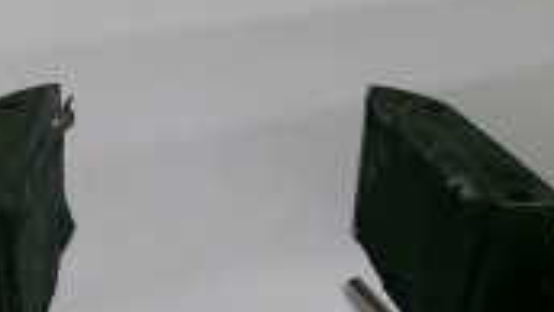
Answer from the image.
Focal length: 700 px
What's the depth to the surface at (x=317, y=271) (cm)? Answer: 24.0
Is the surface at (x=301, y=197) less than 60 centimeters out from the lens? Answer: yes
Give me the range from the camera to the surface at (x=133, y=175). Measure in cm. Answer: 25.0
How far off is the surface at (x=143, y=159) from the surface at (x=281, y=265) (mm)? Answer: 65
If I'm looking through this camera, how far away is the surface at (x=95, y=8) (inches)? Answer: 12.7
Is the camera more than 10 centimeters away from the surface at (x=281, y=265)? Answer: yes
